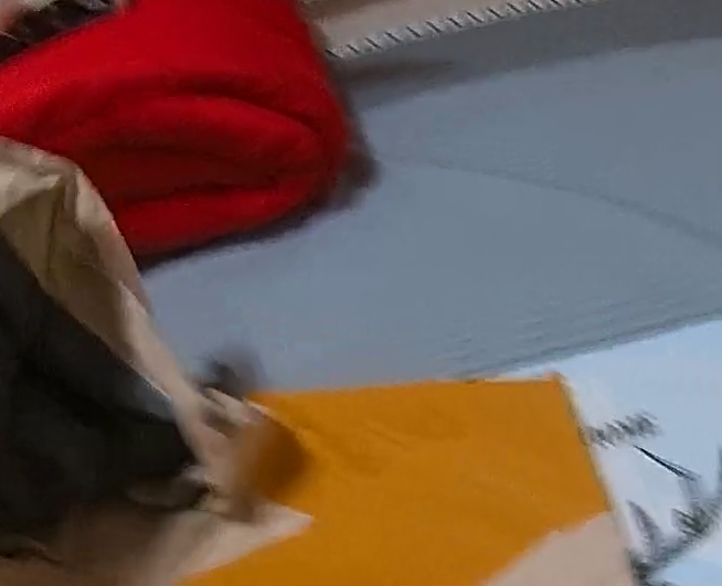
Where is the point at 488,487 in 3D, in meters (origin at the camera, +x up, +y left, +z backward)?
(-0.105, -0.071, -0.358)

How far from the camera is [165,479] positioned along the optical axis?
0.405m

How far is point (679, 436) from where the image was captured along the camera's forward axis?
0.355 m

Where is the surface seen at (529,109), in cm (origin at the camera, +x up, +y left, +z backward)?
(21.1, -18.6, -73.3)

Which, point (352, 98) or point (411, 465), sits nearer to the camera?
point (411, 465)

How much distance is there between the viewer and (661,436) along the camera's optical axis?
14.13 inches

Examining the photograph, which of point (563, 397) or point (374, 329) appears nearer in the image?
point (563, 397)

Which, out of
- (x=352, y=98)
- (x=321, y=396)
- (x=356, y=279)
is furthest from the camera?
(x=352, y=98)

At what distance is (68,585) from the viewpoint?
0.372m

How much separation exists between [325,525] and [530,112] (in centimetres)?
53.5

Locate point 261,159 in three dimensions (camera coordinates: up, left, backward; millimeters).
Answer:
(126, 91, -623)

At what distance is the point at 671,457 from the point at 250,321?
359mm

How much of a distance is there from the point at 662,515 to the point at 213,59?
0.517 meters

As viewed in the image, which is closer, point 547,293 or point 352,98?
point 547,293

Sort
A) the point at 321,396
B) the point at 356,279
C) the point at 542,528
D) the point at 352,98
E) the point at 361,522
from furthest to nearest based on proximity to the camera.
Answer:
the point at 352,98 → the point at 356,279 → the point at 321,396 → the point at 361,522 → the point at 542,528

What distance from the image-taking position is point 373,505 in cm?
37.3

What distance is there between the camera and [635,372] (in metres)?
0.403

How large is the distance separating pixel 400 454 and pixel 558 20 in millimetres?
822

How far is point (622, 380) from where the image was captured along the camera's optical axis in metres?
0.401

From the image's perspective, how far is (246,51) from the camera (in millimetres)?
621

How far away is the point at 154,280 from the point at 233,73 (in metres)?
0.236

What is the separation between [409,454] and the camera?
1.296 feet

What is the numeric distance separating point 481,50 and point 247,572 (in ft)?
2.655
